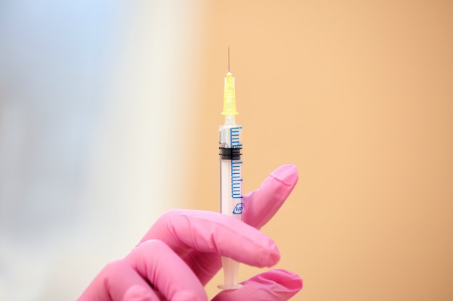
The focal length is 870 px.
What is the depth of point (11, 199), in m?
0.510
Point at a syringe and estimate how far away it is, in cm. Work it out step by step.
Location: (231, 172)
Opposite edges: (229, 51), (231, 287)
Span in pixels = √((231 − 229)² + (287 − 51)²) = 236 px
True span ≈ 10.7 cm
Distance from the camera = focal length × true span ÷ span in pixels = 870 × 10.7 ÷ 236 = 39.4 cm
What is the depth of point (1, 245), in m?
0.507
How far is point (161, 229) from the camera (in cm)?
38.8
